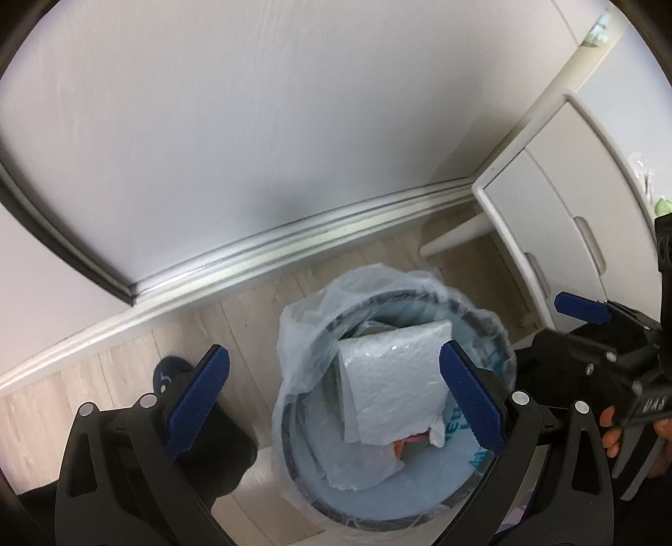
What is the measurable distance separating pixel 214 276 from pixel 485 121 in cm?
61.3

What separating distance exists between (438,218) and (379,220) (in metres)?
0.240

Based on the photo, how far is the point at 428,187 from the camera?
0.591 meters

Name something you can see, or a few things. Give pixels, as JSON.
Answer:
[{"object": "white wrap", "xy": [390, 378]}]

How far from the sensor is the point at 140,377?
1.380 ft

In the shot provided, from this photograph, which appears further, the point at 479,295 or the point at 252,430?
the point at 479,295

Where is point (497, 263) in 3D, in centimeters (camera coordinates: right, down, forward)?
(52.6, -3.1, 71.5)

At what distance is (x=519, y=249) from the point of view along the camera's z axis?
1.215ft

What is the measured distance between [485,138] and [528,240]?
0.270m

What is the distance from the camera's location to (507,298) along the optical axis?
2.212ft

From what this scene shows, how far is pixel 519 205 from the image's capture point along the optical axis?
1.130 ft

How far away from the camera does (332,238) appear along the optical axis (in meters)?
0.510

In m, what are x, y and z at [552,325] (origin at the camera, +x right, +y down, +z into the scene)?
(0.398, 0.095, 0.339)

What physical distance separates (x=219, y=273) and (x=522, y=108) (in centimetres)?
74.6

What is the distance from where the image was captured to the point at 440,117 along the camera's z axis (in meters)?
0.332

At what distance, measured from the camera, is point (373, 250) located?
0.618 metres

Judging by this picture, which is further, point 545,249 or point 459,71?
point 545,249
